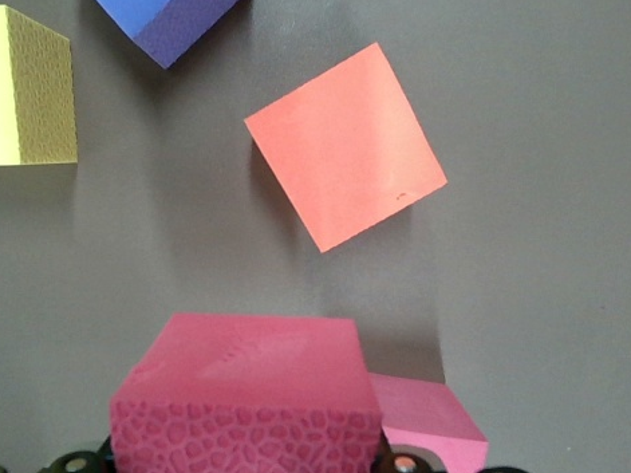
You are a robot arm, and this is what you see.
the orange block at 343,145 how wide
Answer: 2 inches
